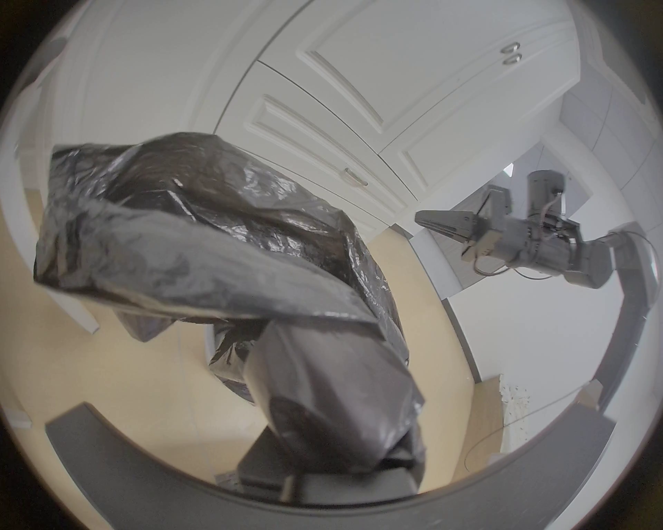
Operator: The spot at (406, 195) vs the spot at (237, 126): how much deeper into the scene is the first in centimeters? No need to be exact. Reply in plain English.
Robot: 39 cm, approximately.
Operator: Hey, which is nearer the camera, the spot at (370, 203) or the spot at (296, 176)? Reply in plain English.
Robot: Closer: the spot at (296, 176)
Operator: How far does the camera sit from the spot at (440, 337) in centimeters? No need to be exact. Reply in plain English.
Robot: It's 134 cm away.
Operator: Of the two, the spot at (453, 396) and the spot at (252, 143), which is closest to the camera? Reply in plain English.
Robot: The spot at (252, 143) is closer to the camera.
Operator: How far apart, point to point, are the spot at (252, 143) and the spot at (453, 396) in centimeters? No need to be exact. Reply in plain English.
Robot: Best guess: 182 cm.
Operator: For the log: distance between the spot at (370, 203) and the spot at (296, 176) in centimeters? No need to be exact. Reply in plain English.
Robot: roughly 32 cm
